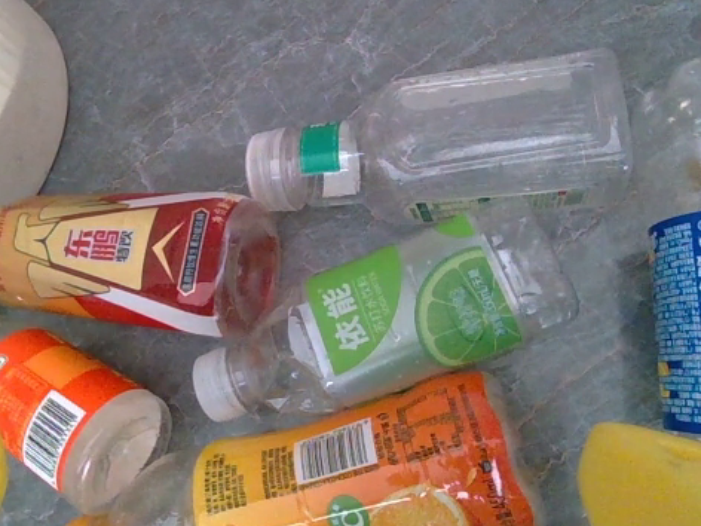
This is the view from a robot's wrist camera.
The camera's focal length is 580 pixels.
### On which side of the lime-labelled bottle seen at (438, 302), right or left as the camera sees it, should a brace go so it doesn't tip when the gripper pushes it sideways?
right

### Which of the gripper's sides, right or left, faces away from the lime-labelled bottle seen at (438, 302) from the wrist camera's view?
left

